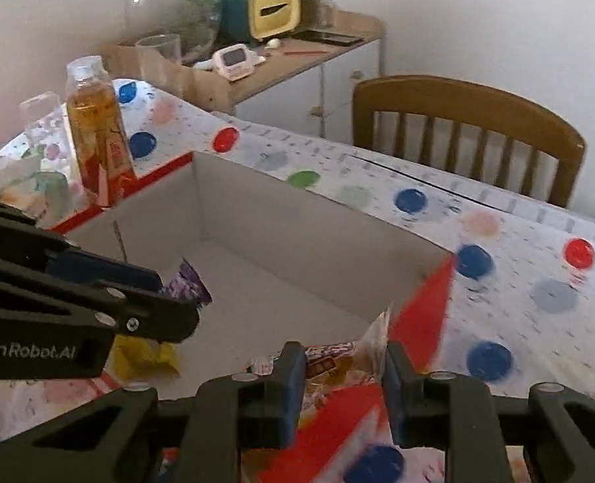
**Question:** Is it the point at [594, 310] or the point at [504, 66] that's farther from the camera?
**Answer:** The point at [504, 66]

**Question:** Which is nearer to us in this shot, the point at [518, 312] or the point at [534, 90]?
**Answer:** The point at [518, 312]

**Question:** What's the distance from my viewpoint to the point at [515, 11]?
**Answer:** Roughly 96cm

